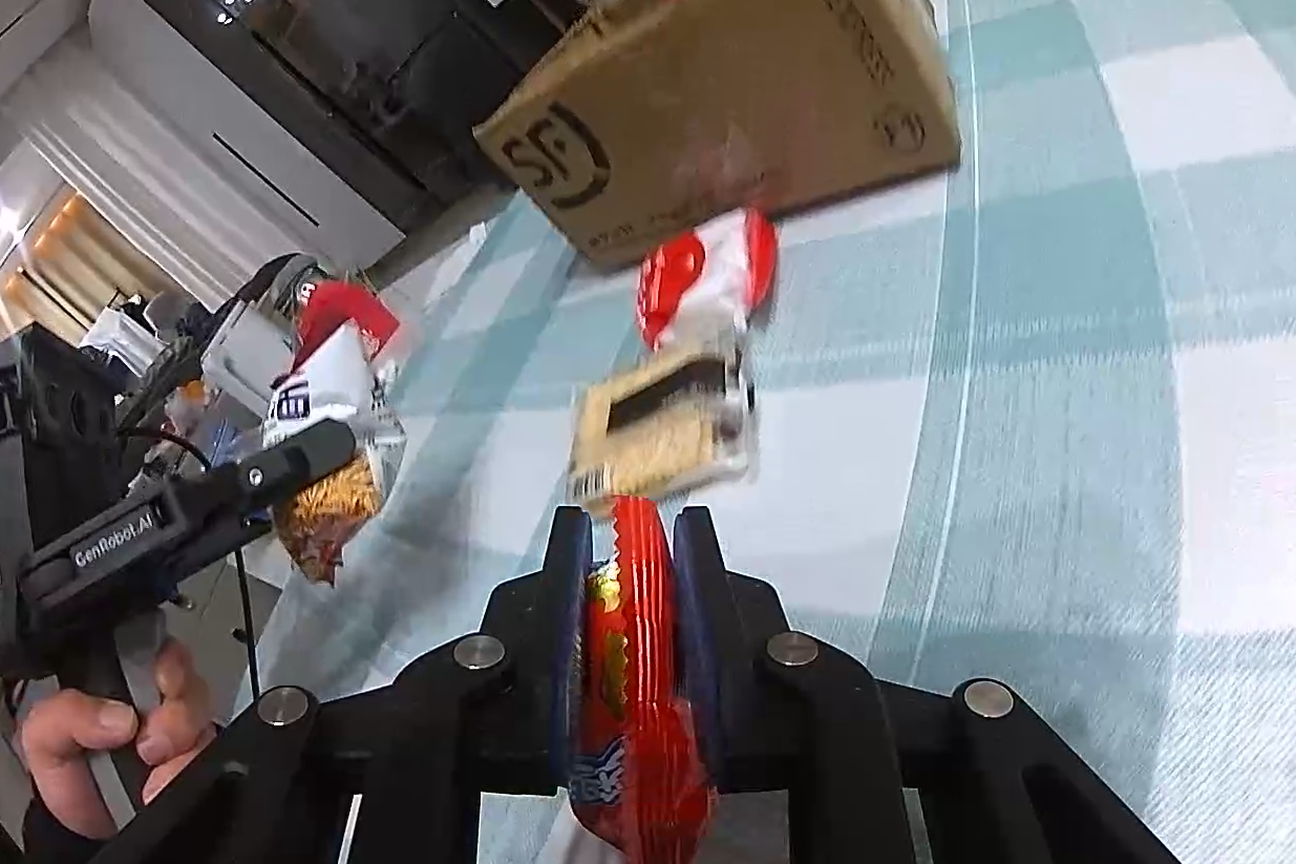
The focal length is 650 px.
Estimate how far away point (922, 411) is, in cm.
17.5
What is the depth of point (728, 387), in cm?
22.3
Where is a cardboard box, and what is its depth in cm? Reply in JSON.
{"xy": [793, 82], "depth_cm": 22.1}
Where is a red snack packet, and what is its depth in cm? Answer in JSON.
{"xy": [705, 281], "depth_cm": 25.7}
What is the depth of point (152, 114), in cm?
297.3
